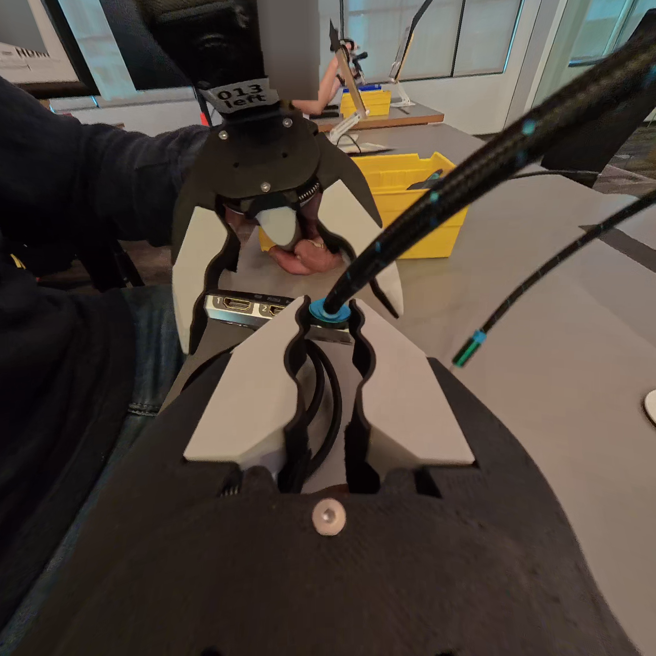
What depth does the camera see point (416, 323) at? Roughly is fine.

That's 32 cm.

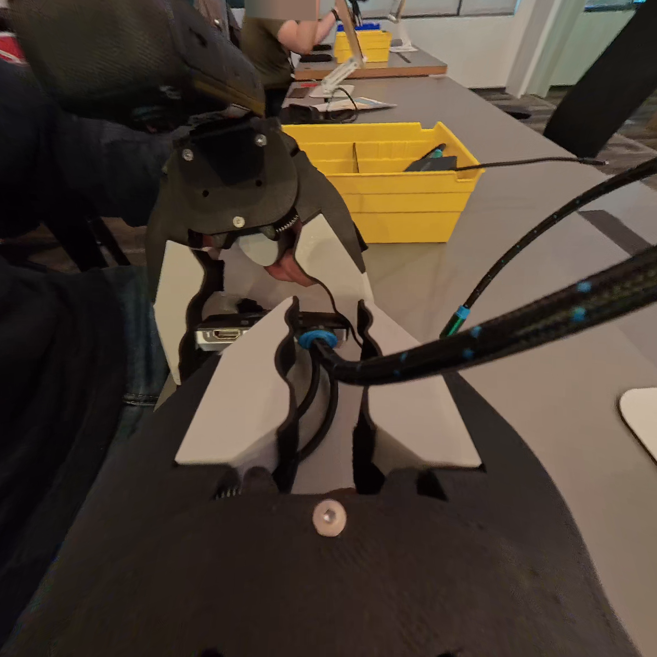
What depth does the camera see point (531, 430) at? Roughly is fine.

That's 23 cm.

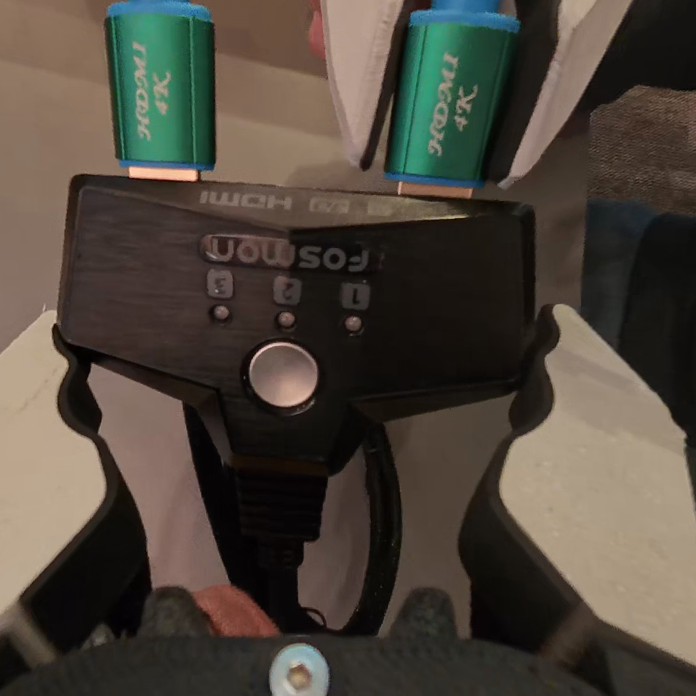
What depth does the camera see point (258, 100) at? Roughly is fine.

That's 27 cm.

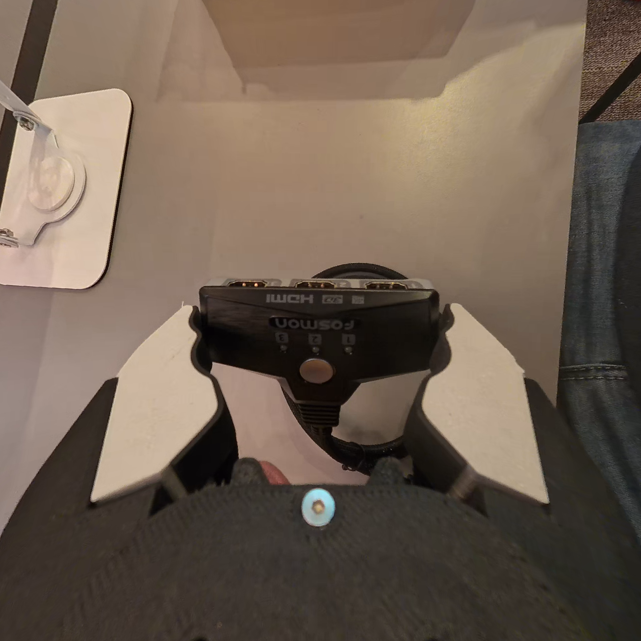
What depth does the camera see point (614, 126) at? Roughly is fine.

That's 24 cm.

